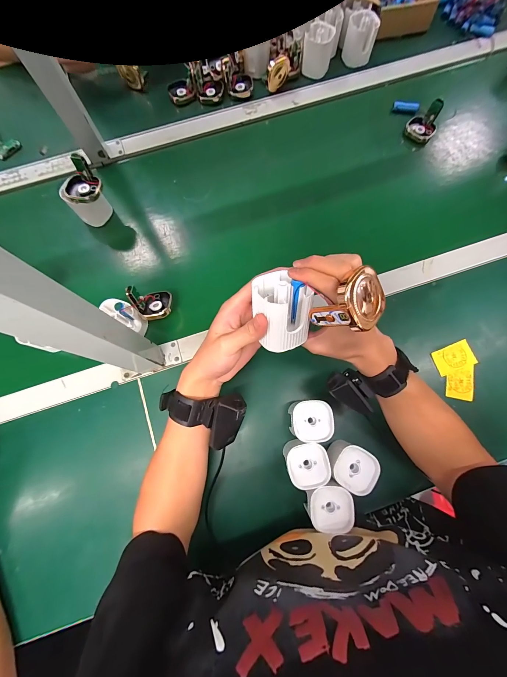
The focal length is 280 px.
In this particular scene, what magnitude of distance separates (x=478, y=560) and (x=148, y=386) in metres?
0.447

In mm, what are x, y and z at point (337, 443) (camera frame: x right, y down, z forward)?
(127, 159, 426)

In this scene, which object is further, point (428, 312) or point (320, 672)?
point (428, 312)

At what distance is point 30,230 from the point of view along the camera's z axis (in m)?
0.510

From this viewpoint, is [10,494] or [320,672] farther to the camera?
[10,494]

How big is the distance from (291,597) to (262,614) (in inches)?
1.07

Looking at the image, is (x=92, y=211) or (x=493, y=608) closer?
(x=493, y=608)

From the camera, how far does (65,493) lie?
0.427 metres

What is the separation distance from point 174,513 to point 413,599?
24.7 cm

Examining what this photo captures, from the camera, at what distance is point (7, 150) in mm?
576

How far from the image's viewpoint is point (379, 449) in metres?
0.437

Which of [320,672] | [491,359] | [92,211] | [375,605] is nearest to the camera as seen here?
[320,672]

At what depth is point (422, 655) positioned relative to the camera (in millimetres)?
175

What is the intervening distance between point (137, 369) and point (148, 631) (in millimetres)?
321

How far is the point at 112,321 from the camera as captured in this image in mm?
312

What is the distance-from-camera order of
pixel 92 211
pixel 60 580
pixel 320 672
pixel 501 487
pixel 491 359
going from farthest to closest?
pixel 92 211 → pixel 491 359 → pixel 60 580 → pixel 501 487 → pixel 320 672

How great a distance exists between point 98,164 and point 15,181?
0.552 ft

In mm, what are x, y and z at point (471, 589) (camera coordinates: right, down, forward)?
(160, 184, 206)

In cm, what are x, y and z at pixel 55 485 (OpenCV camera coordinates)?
(-30.6, 22.7, 43.4)

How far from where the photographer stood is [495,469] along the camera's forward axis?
0.319 meters

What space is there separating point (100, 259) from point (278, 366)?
382 mm

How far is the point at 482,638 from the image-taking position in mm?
175

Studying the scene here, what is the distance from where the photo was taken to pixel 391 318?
0.490 meters
